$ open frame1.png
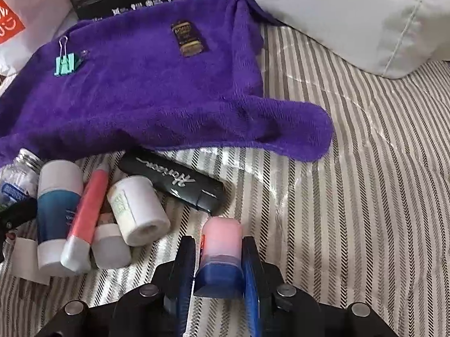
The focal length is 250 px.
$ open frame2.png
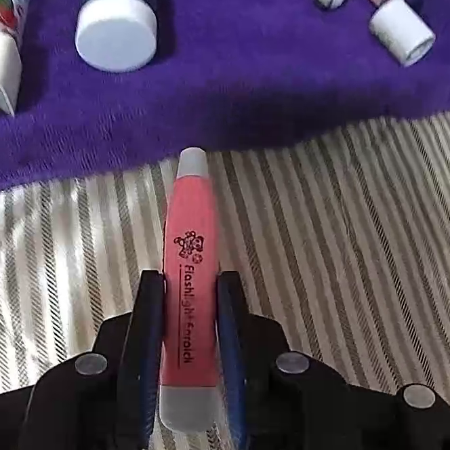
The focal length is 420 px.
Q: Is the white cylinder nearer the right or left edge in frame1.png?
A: left
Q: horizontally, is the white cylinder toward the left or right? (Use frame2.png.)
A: right
